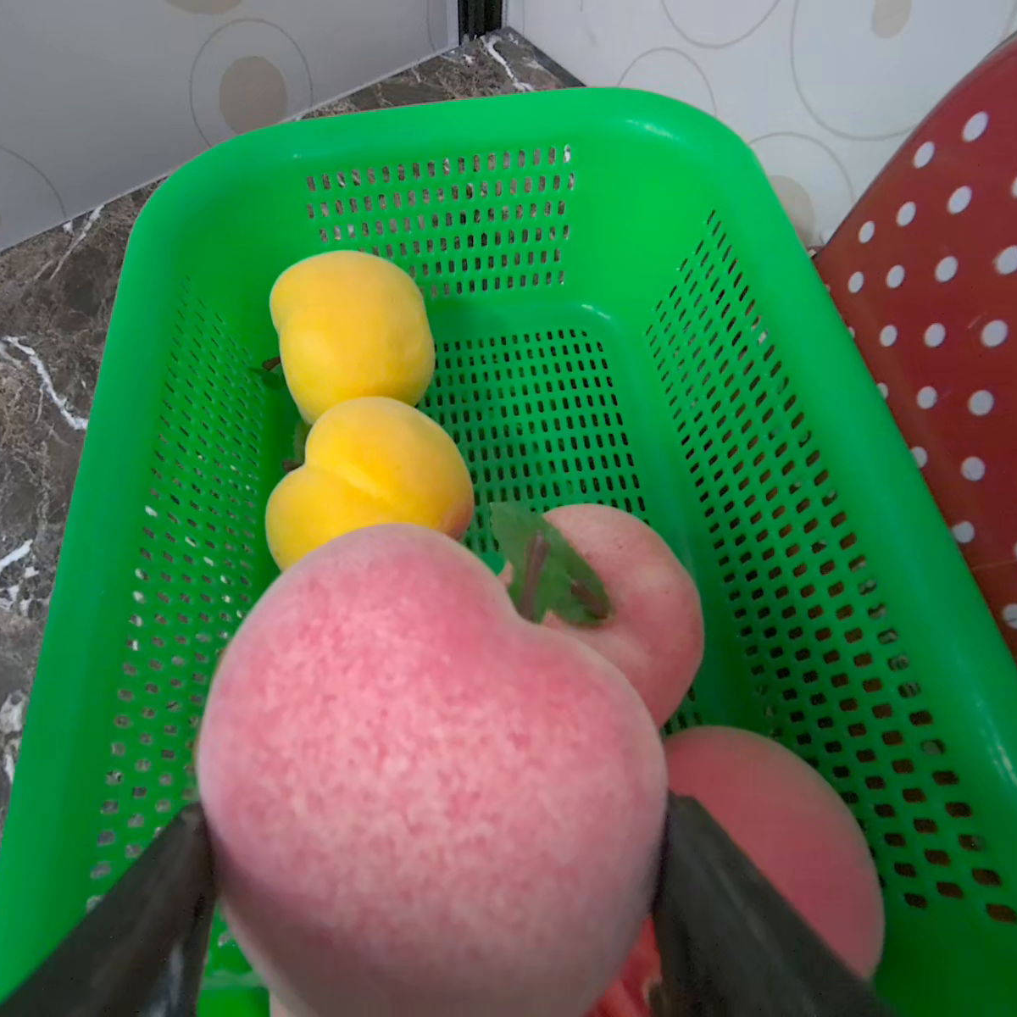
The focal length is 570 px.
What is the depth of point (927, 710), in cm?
15.7
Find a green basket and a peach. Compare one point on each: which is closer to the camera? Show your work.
Green basket: at (654, 379), depth ≈ 29.5 cm
Peach: at (434, 778), depth ≈ 7.2 cm
Compare the depths: 7.2 < 29.5
Closer: peach
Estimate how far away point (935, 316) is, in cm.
16.6
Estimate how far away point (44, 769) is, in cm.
15.1
